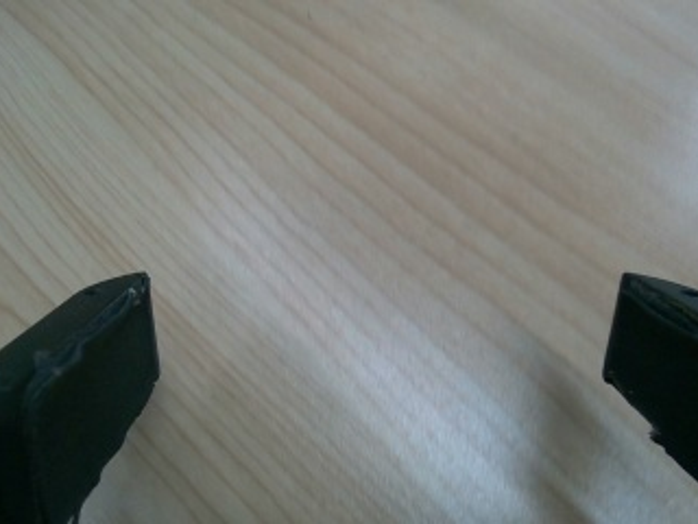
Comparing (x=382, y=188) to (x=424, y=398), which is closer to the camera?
(x=424, y=398)

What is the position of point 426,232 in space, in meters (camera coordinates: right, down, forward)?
(0.021, -0.008, 0.130)

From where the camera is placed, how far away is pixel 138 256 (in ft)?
0.411

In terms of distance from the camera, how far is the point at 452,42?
0.169 metres

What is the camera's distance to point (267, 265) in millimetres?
124

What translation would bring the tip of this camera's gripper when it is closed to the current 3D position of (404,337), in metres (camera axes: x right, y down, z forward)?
(0.007, 0.012, 0.002)

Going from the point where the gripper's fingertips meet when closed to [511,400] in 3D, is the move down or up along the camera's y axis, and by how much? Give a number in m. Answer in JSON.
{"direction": "down", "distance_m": 0.025}

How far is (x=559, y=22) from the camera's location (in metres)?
0.175

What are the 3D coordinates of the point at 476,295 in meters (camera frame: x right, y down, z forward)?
(0.032, 0.009, 0.120)

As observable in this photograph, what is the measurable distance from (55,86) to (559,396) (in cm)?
18.0

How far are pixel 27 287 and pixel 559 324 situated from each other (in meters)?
0.136

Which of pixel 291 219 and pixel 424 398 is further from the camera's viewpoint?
pixel 291 219

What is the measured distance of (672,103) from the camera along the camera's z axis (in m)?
0.154

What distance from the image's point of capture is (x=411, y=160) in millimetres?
142

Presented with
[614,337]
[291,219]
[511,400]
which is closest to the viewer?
[614,337]

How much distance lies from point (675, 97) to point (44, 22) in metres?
0.225

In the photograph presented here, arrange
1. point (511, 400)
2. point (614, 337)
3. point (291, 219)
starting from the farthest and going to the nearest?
point (291, 219), point (511, 400), point (614, 337)

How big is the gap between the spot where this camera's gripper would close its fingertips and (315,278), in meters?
0.018

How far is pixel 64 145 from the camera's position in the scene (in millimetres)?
145

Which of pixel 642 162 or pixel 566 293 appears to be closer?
pixel 566 293

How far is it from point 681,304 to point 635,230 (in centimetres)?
6.4

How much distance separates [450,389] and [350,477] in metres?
0.029

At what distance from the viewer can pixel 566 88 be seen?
0.157 meters

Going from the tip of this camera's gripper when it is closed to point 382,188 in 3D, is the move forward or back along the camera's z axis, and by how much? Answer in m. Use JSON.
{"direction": "forward", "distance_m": 0.024}

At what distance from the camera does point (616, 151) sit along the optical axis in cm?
14.4

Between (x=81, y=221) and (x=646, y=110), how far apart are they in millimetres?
176

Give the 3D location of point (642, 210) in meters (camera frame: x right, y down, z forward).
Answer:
(0.082, -0.014, 0.133)
